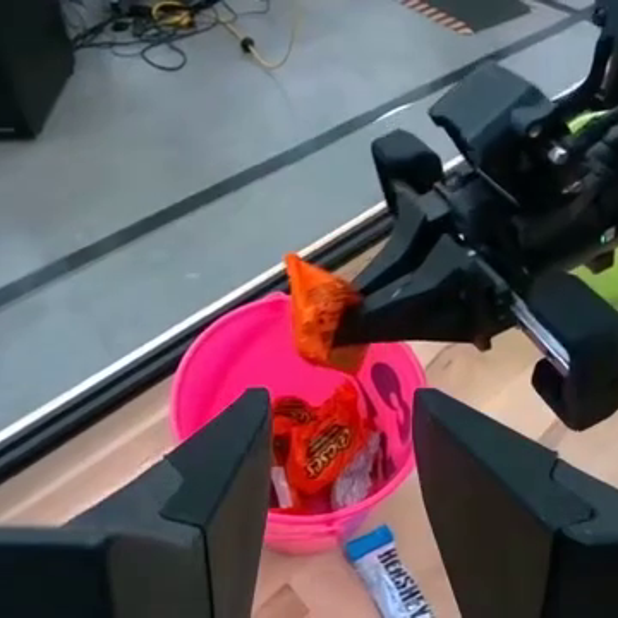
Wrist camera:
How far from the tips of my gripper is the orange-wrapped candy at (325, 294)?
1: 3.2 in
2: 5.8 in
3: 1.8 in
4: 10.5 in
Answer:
2
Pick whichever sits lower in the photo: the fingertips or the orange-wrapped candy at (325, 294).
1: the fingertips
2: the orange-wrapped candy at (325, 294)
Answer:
1
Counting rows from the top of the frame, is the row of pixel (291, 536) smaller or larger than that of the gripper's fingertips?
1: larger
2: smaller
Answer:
1
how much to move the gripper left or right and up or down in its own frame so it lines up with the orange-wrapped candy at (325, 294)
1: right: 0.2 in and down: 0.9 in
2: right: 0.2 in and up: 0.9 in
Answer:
1
